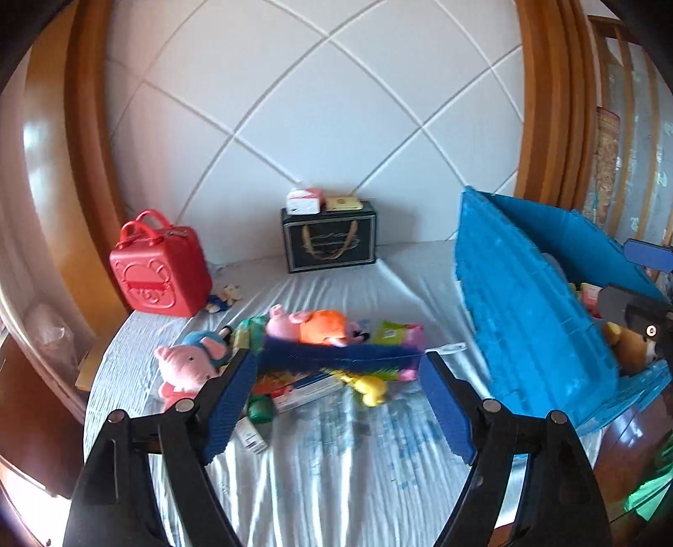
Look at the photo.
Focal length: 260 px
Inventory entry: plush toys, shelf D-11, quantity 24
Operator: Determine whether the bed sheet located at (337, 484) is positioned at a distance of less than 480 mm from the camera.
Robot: Yes
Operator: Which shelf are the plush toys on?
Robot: D-11
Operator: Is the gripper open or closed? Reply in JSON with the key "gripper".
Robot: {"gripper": "open"}
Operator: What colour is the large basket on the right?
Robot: Blue
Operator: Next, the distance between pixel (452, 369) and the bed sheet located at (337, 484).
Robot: Somewhere around 321 mm.
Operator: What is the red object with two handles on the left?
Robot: A small case or bag
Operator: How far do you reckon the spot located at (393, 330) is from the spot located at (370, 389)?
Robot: Around 156 mm, point to point.
